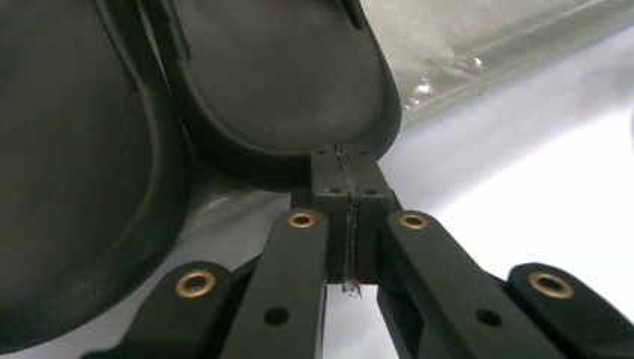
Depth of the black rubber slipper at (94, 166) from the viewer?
The black rubber slipper at (94, 166) sits about 10.2 centimeters away.
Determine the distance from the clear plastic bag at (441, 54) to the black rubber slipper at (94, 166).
About 17.7 centimeters.
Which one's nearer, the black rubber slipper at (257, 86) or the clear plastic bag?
The black rubber slipper is closer.
